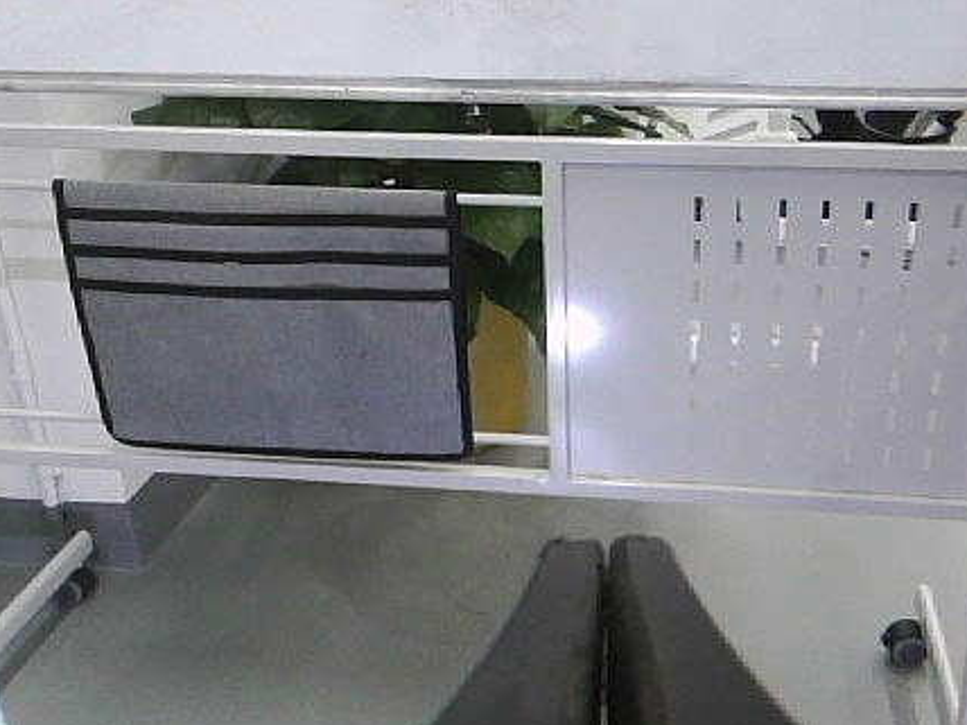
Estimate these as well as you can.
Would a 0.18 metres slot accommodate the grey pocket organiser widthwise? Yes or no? No
